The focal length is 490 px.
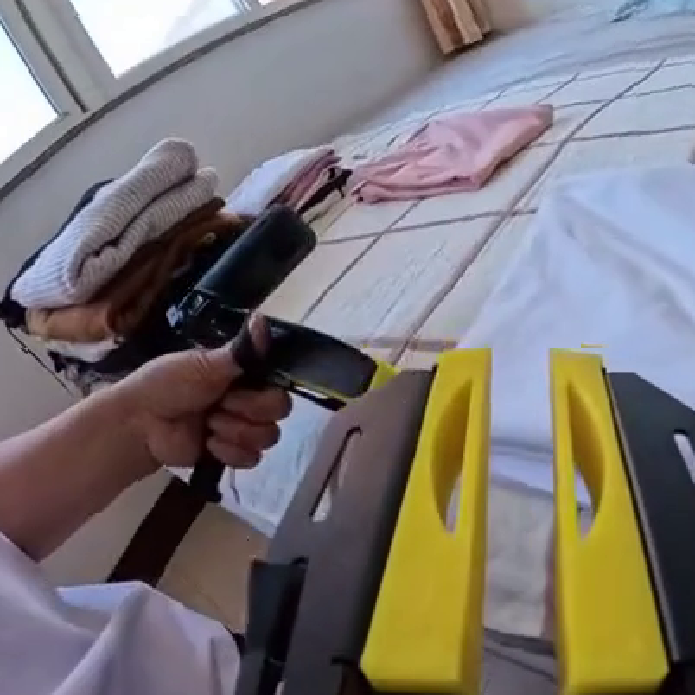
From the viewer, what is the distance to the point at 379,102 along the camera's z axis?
1.938 meters

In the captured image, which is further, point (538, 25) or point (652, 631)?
point (538, 25)

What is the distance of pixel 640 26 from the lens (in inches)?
46.17

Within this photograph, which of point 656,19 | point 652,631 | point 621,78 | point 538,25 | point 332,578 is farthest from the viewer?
point 538,25

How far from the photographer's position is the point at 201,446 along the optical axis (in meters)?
0.297

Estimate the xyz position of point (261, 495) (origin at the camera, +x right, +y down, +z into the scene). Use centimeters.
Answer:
(-9.6, 15.0, 50.9)

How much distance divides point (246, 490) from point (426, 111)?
45.73 inches

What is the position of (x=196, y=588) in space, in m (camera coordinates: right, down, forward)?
(-0.543, 0.747, 1.496)

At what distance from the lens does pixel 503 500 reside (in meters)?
0.273

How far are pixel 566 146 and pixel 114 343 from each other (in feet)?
2.376

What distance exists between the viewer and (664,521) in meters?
0.063

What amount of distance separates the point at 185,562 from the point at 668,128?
1823 millimetres

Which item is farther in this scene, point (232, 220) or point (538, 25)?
point (538, 25)

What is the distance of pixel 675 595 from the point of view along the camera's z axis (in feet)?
0.171

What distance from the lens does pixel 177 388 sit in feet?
0.922

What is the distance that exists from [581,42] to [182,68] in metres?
1.309

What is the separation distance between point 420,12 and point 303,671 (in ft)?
8.633

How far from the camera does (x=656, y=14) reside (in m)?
1.275

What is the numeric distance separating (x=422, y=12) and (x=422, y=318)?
2.290m

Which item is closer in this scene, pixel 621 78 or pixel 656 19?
pixel 621 78

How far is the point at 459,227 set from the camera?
1.870 feet

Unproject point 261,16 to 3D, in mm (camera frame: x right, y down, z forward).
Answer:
(-423, -1258, 1722)

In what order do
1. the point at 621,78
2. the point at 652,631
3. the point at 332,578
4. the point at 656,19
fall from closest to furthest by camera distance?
the point at 652,631 → the point at 332,578 → the point at 621,78 → the point at 656,19
